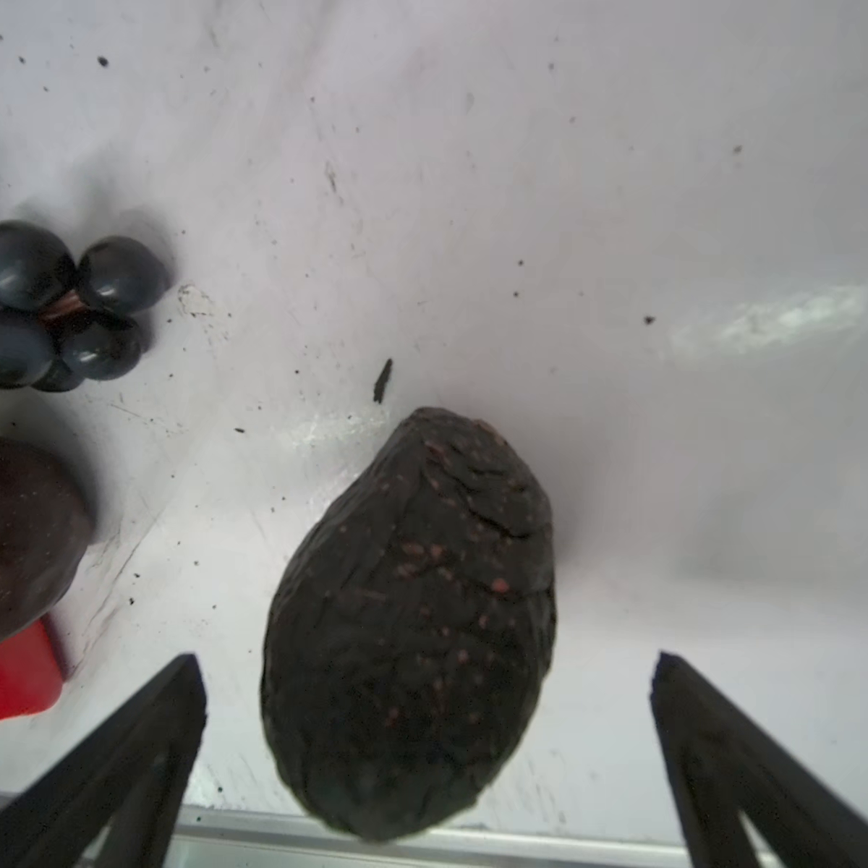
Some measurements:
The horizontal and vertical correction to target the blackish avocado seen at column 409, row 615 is 0.004 metres left and 0.024 metres up.
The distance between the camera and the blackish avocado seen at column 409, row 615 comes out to 0.081 metres.
